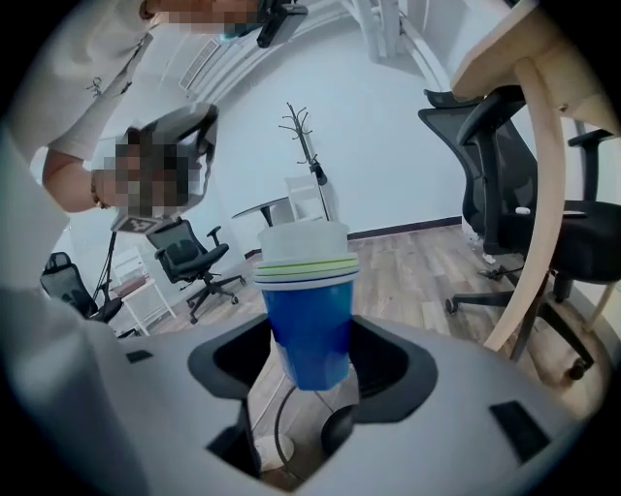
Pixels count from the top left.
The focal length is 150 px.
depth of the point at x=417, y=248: 1051 mm
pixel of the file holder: can't see any file holder
